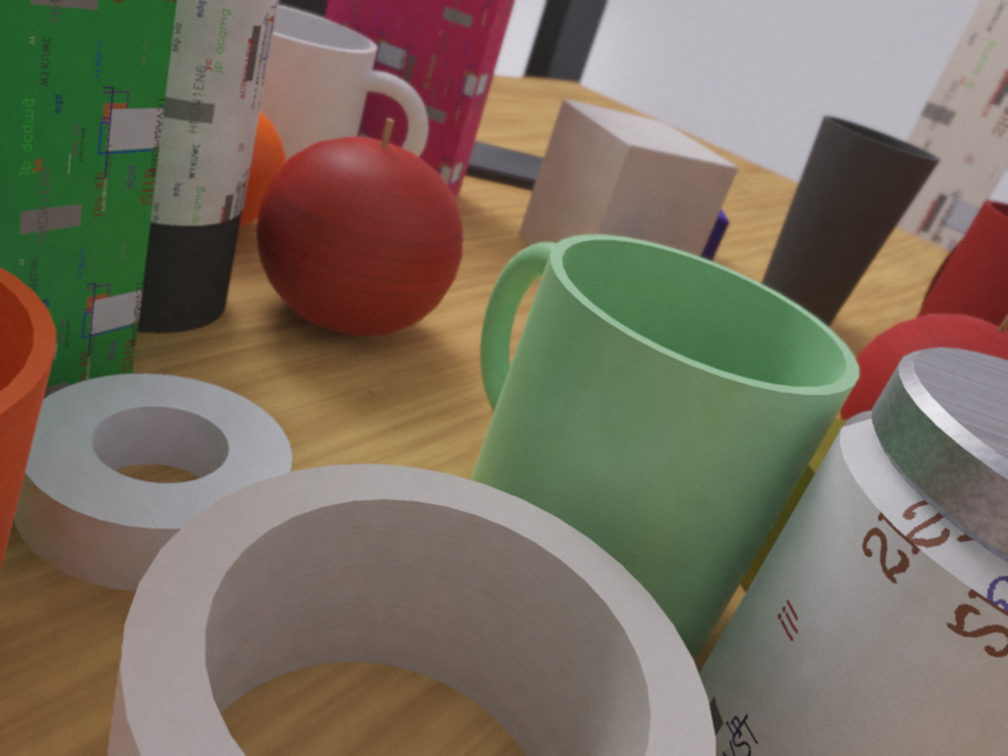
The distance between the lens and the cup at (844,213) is 47.3 centimetres.
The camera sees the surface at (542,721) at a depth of 18.7 centimetres.
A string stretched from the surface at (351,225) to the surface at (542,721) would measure 17.2 centimetres.
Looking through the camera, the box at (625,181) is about 41.9 centimetres away.
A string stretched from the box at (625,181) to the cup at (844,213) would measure 13.7 centimetres.
